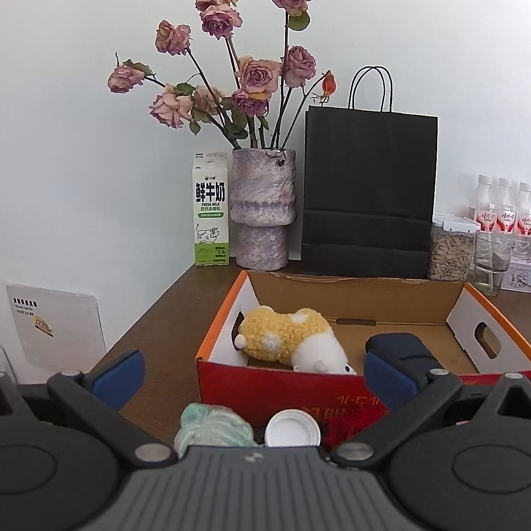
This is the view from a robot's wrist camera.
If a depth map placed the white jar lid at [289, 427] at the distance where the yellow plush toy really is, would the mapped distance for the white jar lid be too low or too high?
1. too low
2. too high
2
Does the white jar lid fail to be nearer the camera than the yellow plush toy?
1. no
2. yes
1
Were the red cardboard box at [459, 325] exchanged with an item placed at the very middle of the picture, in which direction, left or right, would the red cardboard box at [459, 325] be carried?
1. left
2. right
1
